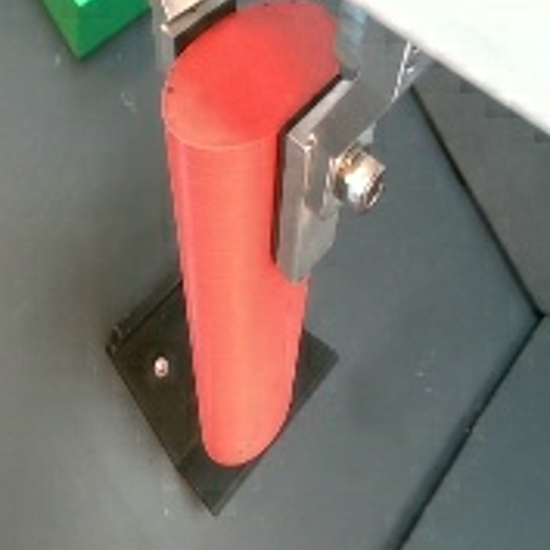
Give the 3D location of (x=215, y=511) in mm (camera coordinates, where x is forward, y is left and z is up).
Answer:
(295, 37, -110)

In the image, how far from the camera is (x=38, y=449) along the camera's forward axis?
0.960ft

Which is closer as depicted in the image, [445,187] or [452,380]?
[452,380]

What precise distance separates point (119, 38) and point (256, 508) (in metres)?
0.282

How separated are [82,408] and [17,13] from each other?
0.718ft

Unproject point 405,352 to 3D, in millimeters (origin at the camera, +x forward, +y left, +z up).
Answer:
(415, -108, -49)

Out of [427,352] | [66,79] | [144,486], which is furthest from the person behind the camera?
[427,352]

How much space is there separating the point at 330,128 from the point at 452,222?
1.257 feet

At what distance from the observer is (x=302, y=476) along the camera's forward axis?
1.181 feet

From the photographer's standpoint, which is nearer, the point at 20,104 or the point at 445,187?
the point at 20,104

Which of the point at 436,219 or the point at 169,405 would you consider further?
the point at 436,219

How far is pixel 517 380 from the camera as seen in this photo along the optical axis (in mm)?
439

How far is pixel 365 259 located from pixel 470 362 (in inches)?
4.72

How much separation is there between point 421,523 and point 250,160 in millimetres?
335

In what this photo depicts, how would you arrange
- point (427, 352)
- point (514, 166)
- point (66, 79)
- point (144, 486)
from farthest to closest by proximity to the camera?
point (514, 166) > point (427, 352) > point (66, 79) > point (144, 486)

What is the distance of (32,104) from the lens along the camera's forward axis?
32.9cm

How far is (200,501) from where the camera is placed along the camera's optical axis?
1.072 feet

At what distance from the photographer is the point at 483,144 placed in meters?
0.455

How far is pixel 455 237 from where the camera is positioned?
18.05 inches

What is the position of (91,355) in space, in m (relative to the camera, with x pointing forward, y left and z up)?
(0.316, 0.124, -0.041)

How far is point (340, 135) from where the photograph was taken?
0.107 metres

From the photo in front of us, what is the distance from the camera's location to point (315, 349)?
35.2cm

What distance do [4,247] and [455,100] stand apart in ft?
1.262
